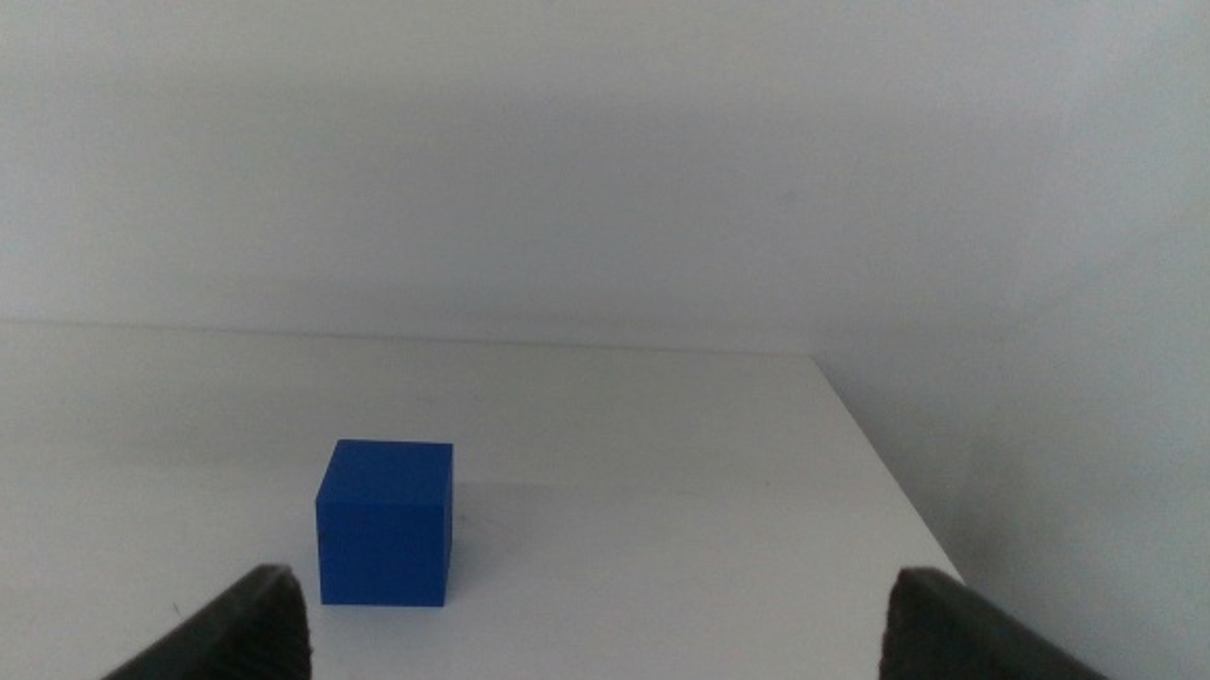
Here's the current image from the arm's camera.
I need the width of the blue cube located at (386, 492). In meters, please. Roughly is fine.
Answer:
Maybe 0.05 m.
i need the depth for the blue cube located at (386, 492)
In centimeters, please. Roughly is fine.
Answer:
The depth is 38 cm.
